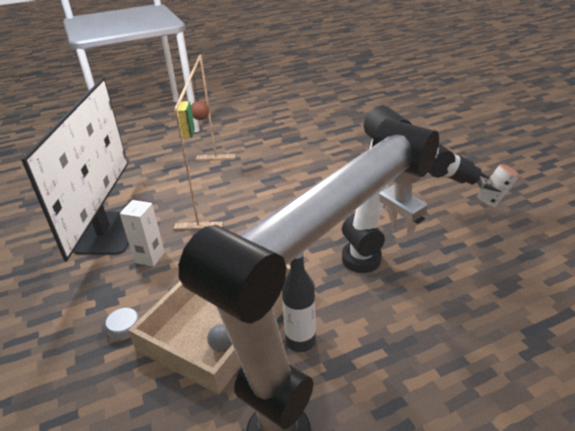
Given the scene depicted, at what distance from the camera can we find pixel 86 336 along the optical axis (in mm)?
1259

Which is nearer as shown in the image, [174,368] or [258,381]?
[258,381]

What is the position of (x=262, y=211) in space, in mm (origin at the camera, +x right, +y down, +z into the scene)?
(-85, -14, 1667)

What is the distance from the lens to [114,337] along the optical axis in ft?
4.04

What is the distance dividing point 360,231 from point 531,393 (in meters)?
0.55

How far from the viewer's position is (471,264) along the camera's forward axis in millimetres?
1409

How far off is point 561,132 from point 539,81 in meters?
0.57

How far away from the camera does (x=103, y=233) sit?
1.58 m

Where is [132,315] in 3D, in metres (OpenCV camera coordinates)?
(-0.401, 0.260, 1.262)

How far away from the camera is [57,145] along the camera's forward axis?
1285mm

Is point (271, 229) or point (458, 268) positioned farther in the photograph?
point (458, 268)

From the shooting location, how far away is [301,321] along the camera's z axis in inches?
44.20

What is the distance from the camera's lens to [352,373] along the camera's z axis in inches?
44.62

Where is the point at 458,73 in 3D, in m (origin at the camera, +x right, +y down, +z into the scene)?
(0.914, -0.760, 2.602)

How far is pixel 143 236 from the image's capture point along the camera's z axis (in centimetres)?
139.7

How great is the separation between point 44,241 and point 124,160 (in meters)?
0.38

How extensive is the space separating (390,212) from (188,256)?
0.66 meters

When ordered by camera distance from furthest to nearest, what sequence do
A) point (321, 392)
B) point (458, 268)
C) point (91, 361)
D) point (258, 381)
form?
point (458, 268) > point (91, 361) > point (321, 392) > point (258, 381)

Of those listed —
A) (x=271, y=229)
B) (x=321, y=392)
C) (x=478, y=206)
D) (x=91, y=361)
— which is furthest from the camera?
(x=478, y=206)

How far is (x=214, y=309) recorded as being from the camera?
1.31 meters

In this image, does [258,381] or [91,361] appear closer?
[258,381]

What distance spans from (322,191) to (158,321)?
2.206 feet

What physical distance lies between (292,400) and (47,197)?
0.82 meters
